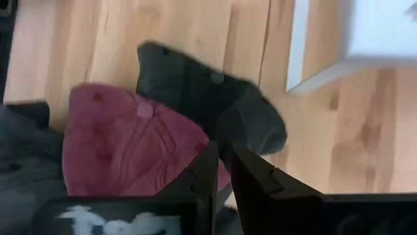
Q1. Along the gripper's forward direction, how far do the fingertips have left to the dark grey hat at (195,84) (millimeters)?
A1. 122 millimeters

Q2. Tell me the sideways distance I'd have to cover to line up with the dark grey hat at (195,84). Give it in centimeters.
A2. left: 2.3 centimeters

